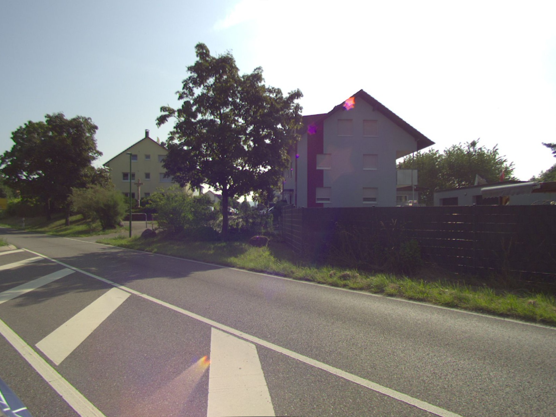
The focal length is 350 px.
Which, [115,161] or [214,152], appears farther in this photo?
[115,161]

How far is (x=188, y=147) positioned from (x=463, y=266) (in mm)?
11233

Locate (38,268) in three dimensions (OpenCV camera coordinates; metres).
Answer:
(-6.46, 1.56, 9.12)

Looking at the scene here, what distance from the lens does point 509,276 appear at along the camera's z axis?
774cm

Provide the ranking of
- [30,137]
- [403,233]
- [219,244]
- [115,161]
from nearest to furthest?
[403,233] → [219,244] → [30,137] → [115,161]

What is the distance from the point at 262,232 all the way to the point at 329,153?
42.7ft

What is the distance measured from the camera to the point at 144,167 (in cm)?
4735

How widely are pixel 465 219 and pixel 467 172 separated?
161 feet

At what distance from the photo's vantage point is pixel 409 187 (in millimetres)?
30034

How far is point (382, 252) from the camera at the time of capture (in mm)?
9567

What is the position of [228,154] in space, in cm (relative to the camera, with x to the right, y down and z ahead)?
(-203, -212, 1402)

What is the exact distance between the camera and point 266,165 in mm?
14314

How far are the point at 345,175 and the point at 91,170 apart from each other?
26.6 m

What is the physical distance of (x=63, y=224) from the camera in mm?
32030

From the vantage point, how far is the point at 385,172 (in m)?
28.1

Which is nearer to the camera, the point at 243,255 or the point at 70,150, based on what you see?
the point at 243,255

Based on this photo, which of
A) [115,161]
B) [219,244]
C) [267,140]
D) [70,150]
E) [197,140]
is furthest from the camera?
[115,161]

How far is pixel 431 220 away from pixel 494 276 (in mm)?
1818

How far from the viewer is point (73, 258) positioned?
11.3m

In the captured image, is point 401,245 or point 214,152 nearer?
point 401,245

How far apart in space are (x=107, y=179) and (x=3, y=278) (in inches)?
1008

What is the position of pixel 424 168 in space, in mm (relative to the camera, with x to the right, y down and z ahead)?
(23009, -6076, 55393)

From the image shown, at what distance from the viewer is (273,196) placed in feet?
50.0
